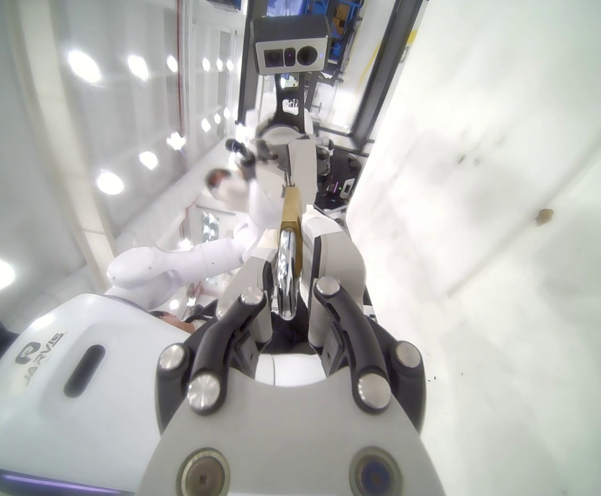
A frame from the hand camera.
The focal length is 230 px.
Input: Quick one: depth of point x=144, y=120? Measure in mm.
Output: 4001
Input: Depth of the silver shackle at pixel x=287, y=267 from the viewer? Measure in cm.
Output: 11.3
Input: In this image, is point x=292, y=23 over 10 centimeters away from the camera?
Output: Yes
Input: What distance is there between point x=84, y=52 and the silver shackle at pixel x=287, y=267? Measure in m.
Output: 4.643
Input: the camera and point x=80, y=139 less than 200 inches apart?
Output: Yes
